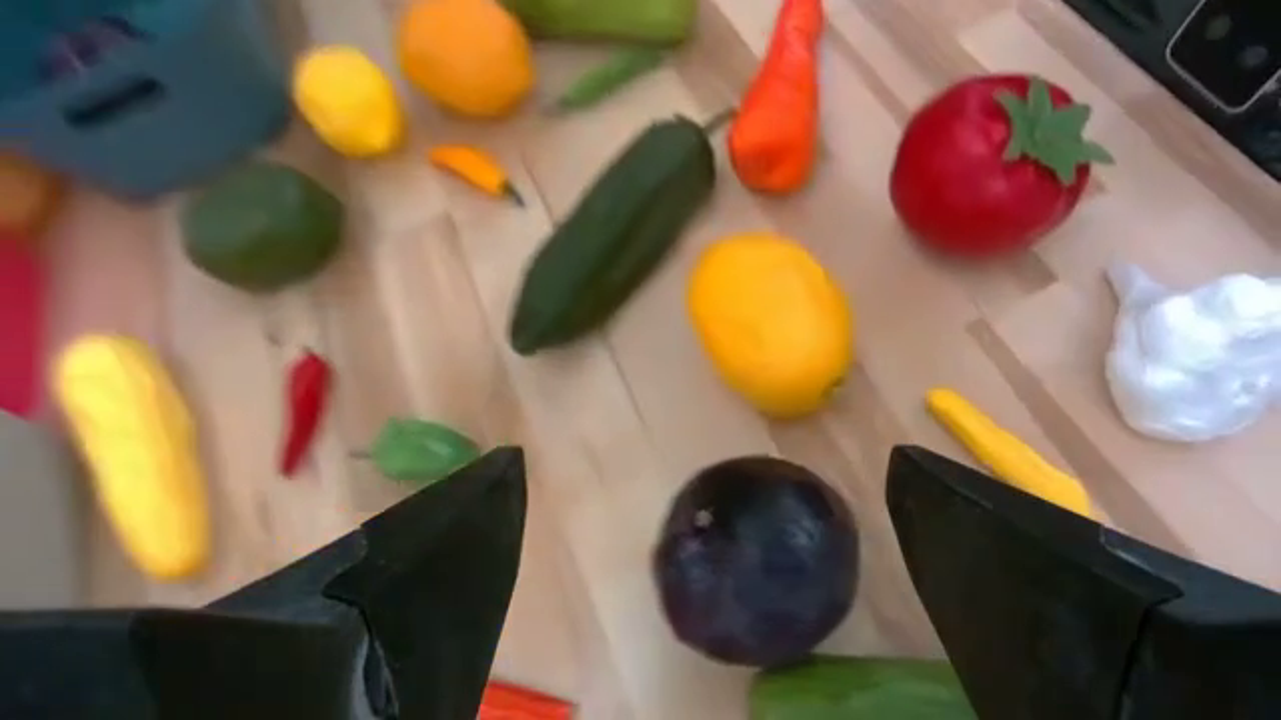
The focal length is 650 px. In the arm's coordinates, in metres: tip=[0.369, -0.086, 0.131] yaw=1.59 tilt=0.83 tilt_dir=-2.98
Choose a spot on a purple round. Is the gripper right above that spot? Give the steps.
Purple round: at (755, 561)
Spot straight below the gripper: (727, 559)
Gap right in the picture ≈ 0.007 m
Gap up in the picture ≈ -0.001 m
Picture right, in the arm's axes = (cos(yaw), sin(yaw)) = (cos(1.59), sin(1.59)) = (-0.019, 1.000)
Picture up, in the arm's axes = (-sin(yaw), cos(yaw)) = (-1.000, -0.019)
Move = gap right × picture right + gap up × picture up = 0.007 × (-0.019, 1.000) + (-0.001) × (-1.000, -0.019) = (0.001, 0.007) m
Goal = tip + move = (0.369, -0.086) + (0.001, 0.007) = (0.370, -0.079) m
Length of the move = √(0.001² + 0.007²) = 0.007 m
Lined up (within 0.02 m)? 0.007 < 0.02, so yes
